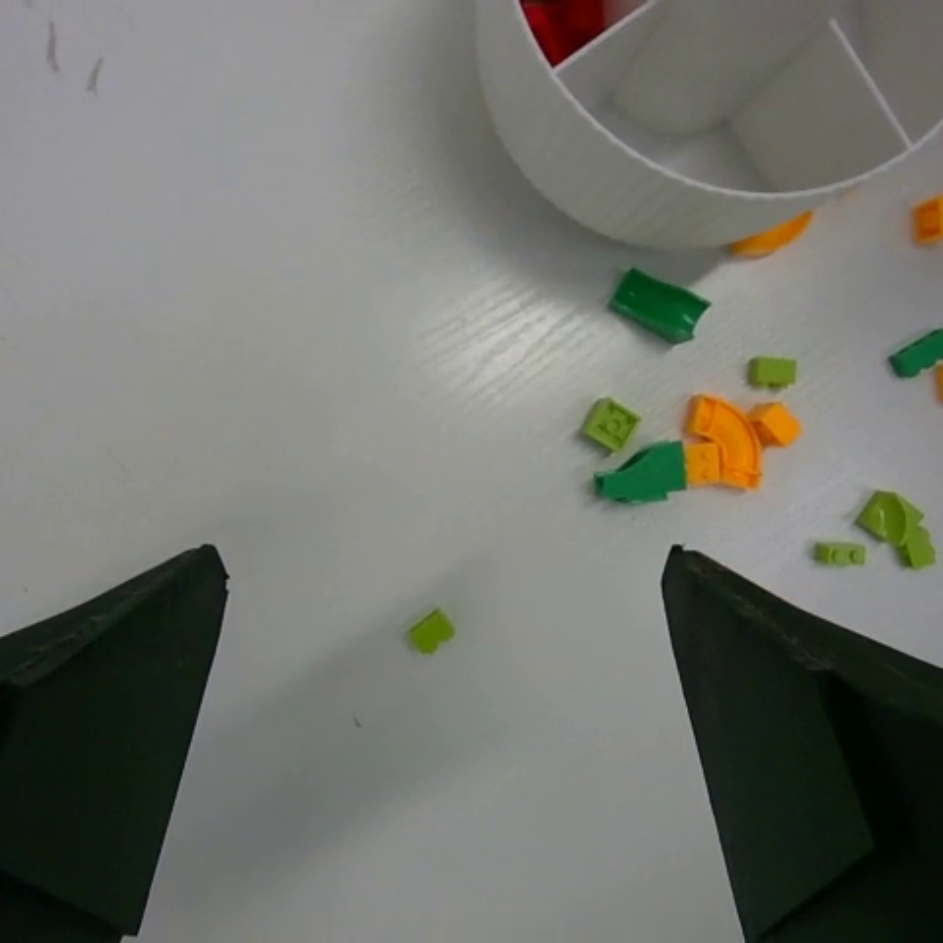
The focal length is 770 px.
If I crop the image to keep only what lies right of the gripper, will the light green lego at <613, 423> still be in the crop?
Yes
Gripper's trailing side when heading for the light green lego at <613, 423>, camera view: left or right?
Left
